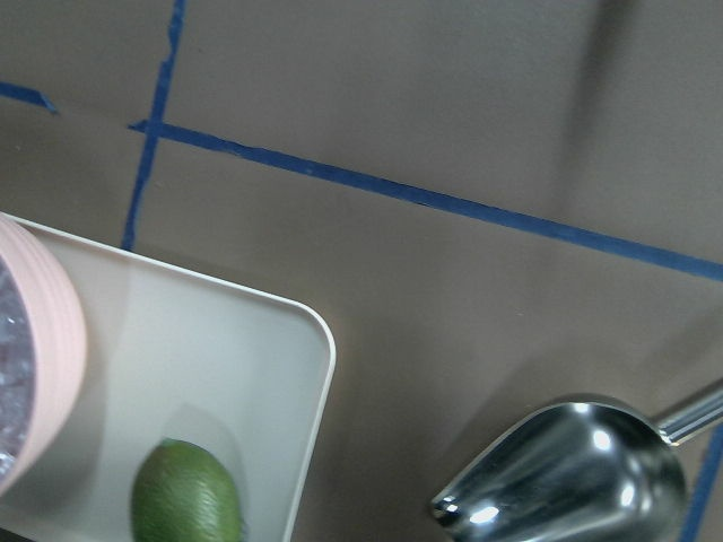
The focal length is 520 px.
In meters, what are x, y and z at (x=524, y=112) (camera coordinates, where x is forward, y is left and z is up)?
(0.325, -0.101, 0.098)

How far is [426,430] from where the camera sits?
1.131 feet

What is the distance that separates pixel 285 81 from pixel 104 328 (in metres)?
0.21

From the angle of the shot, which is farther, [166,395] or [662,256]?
[166,395]

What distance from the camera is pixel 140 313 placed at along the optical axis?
1.203ft

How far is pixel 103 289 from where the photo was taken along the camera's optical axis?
1.216 feet

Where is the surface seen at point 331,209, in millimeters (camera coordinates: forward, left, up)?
(346, 21, 40)

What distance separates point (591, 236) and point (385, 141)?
14.2 cm

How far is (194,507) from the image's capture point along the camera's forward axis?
12.44 inches

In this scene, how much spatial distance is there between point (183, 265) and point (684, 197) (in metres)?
0.33

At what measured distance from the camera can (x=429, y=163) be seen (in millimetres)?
335

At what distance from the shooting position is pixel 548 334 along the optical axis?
330 mm

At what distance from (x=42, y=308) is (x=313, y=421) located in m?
0.18

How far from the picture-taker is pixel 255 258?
0.36 m

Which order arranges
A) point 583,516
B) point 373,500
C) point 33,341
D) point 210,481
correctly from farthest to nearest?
point 373,500
point 210,481
point 583,516
point 33,341

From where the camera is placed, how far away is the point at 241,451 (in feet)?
1.18

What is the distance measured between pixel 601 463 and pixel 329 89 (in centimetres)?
28.2

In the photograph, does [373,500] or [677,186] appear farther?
[373,500]

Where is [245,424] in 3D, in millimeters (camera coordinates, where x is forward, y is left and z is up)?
(359, 80, -106)

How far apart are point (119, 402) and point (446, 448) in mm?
232

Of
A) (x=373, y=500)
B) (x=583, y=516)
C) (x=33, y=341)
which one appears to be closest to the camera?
(x=33, y=341)

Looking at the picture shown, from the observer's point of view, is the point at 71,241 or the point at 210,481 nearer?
the point at 210,481

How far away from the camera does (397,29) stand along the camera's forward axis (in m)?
0.33
